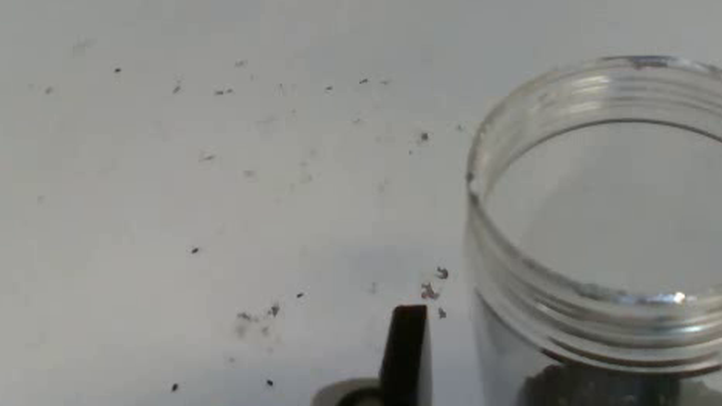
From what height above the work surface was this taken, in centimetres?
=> 29.8 centimetres
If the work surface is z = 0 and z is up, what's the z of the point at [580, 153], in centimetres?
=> 16.6 centimetres
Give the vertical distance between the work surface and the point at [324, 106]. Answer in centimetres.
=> 0.0 centimetres
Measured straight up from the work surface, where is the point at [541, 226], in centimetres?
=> 15.5 centimetres
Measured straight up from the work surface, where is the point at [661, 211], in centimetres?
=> 15.4 centimetres
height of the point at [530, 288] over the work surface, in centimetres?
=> 17.6 centimetres
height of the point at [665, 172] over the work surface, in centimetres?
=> 16.1 centimetres
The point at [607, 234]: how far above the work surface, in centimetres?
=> 15.0 centimetres
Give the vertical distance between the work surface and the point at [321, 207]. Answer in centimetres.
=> 0.0 centimetres
